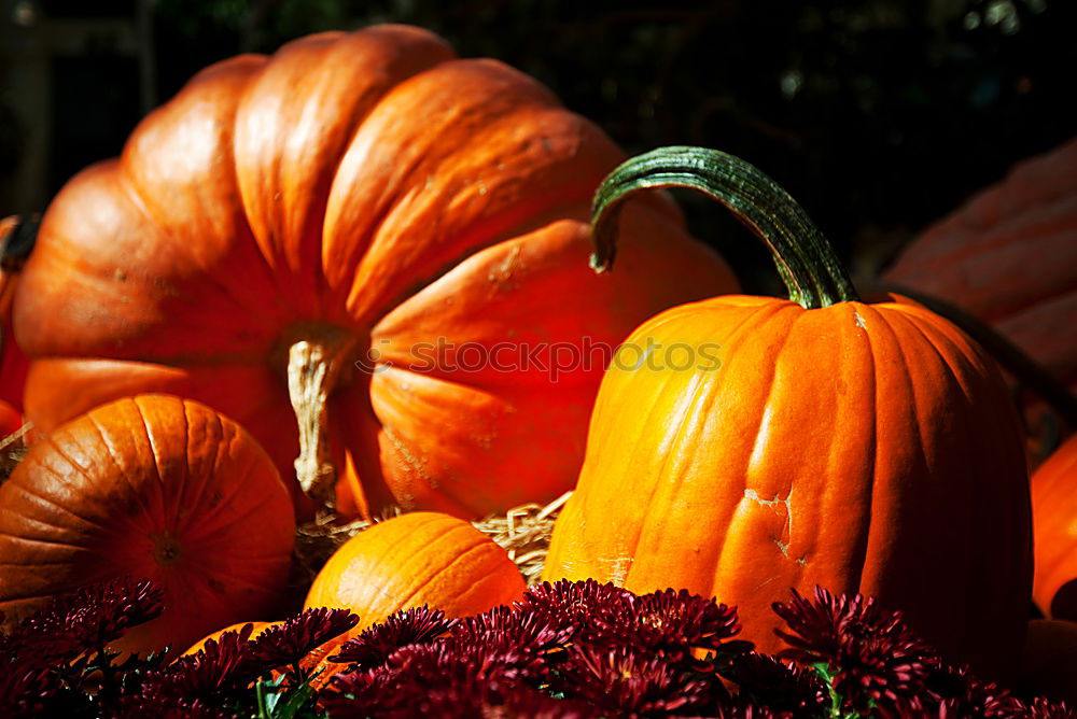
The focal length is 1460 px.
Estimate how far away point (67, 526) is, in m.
0.72
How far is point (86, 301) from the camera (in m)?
0.92
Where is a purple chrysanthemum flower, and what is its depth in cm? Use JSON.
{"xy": [857, 649], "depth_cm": 53.3}
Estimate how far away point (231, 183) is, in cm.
91.9
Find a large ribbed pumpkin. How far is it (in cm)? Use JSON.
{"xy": [354, 273], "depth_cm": 91.2}
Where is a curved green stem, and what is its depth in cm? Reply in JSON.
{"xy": [744, 201], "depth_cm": 72.7}
